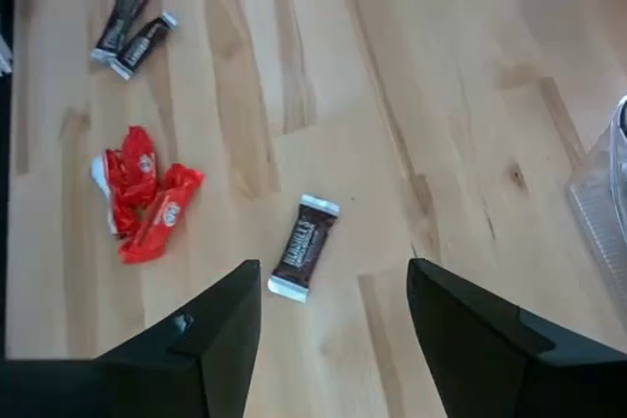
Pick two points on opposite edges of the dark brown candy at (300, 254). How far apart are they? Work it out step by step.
True size ~ 7.8 cm
Opposite edges: (284, 296), (322, 199)
Size in the image = sqrt((322 - 284)**2 + (296 - 199)**2) = 104 px
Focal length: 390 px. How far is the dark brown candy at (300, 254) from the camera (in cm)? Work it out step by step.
Distance = focal length * true size / size in the image = 390 * 7.8 / 104 = 29.2 cm
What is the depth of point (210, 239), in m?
0.320
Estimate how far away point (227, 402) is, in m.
0.074
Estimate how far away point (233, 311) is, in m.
0.075
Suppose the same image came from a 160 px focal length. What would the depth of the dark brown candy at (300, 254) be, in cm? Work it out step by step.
Distance = focal length * true size / size in the image = 160 * 7.8 / 104 = 12.0 cm
